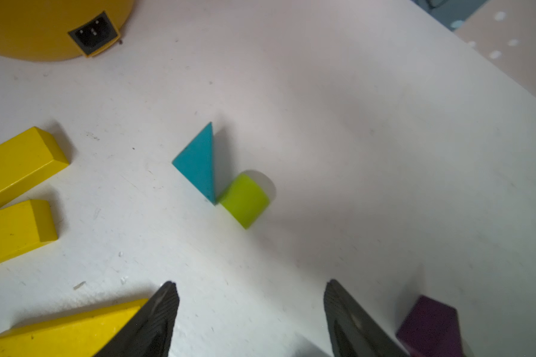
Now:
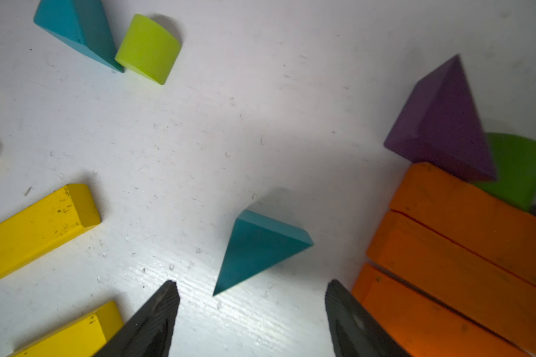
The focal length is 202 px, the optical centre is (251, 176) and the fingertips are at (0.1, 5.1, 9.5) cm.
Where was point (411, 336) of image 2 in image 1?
out of view
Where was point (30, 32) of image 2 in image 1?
[138, 132]
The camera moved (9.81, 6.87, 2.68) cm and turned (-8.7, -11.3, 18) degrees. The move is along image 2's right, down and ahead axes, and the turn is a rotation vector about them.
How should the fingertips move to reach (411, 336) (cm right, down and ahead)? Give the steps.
Same point in image 1: out of view, so can't triangulate
Depth ~ 10.6 cm
Right of the camera ~ 8.5 cm
Down from the camera ~ 7.9 cm
Offset = (right, down, depth) - fingertips = (8.5, 7.9, 10.6) - (0.1, 5.1, 9.5) = (8.4, 2.8, 1.1) cm
Between the fingers? no
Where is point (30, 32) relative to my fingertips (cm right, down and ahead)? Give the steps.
Same point in image 1: (138, 132)
Lens distortion: small
Corrected for the turn = (138, 132) rotated by (8.7, 11.3, -18) degrees = (171, 134)
Shift in x = 171 - 30 = 141 px
Pixels from centre = 171 - 251 = -80 px
Depth = (focal length * move right - pixels from centre * move ahead) / shift = (202 * 9.81 - (-80) * 2.68) / 141 = (1981.62 - (-214.4)) / 141 = 2196.02 / 141 = 15.6 cm
Right of the camera ~ -17.2 cm
Down from the camera ~ -10.5 cm
Offset = (right, down, depth) - fingertips = (-17.2, -10.5, 15.6) - (0.1, 5.1, 9.5) = (-17.3, -15.6, 6.1) cm
Between the fingers? no
